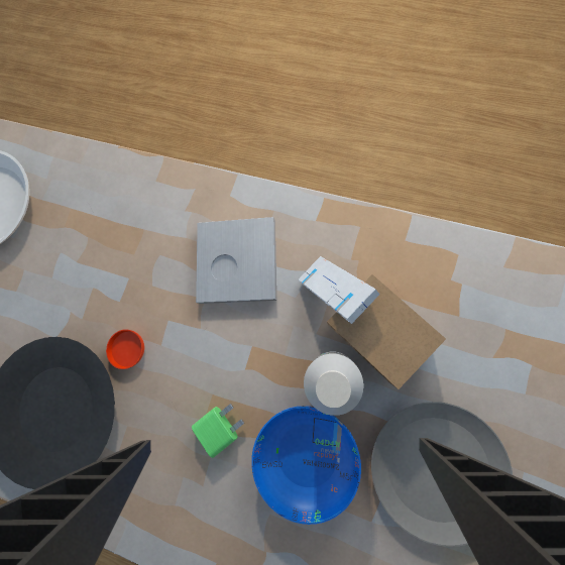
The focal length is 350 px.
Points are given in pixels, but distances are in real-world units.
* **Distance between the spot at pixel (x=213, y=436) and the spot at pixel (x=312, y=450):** 12 centimeters
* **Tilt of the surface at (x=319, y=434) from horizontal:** 2 deg
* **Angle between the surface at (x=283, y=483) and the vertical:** 62 deg
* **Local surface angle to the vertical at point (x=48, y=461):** 68 deg
